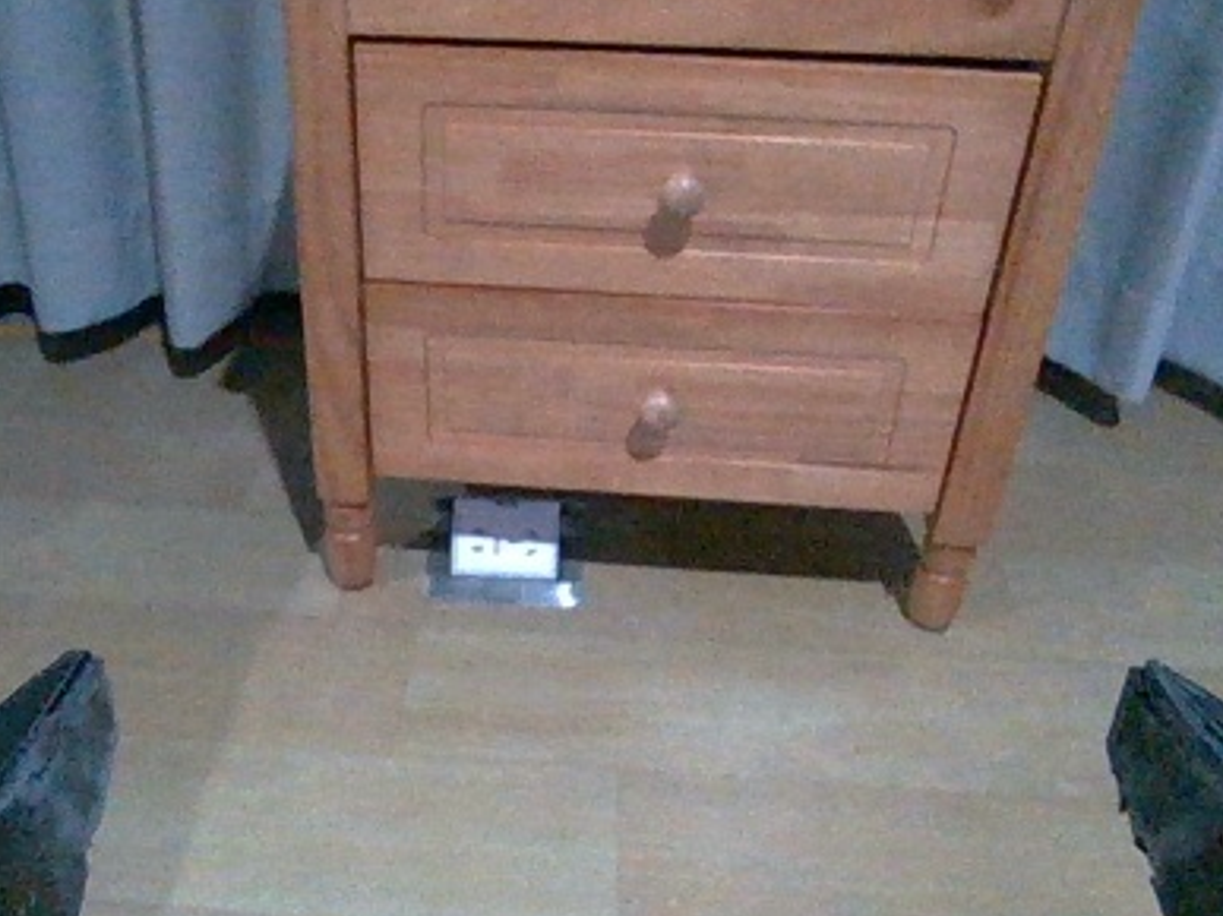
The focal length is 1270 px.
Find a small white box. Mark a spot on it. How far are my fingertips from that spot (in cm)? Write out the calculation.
Where the fingertips would meet: at (605, 710), depth ≈ 10.2 cm
Small white box: at (507, 538), depth ≈ 92.7 cm
Forward = object depth - fingertip depth = 92.7 - 10.2 = 82.5 cm
Right of the fingertips ≈ 0.0 cm
Down from the fingertips ≈ 4.8 cm
Distance = √(forward² + right² + down²) = √(82.5² + 0.0² + 4.8²) = 82.6 cm
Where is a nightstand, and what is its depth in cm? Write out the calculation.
Location: (703, 112)
Opposite edges: (297, 180), (1076, 224)
Size in pixels = √((1076 - 297)² + (224 - 180)²) = 780 px
True size ≈ 42.5 cm
Distance = focal length · true size / size in pixels = 1270 · 42.5 / 780 = 69.2 cm
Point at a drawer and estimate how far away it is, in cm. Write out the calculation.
Location: (788, 181)
Opposite edges: (362, 163), (1012, 196)
Size in pixels = √((1012 - 362)² + (196 - 163)²) = 651 px
True size ≈ 35.4 cm
Distance = focal length · true size / size in pixels = 1270 · 35.4 / 651 = 69.1 cm
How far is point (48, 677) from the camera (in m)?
0.094
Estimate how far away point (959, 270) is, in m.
0.699
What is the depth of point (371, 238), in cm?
72.7
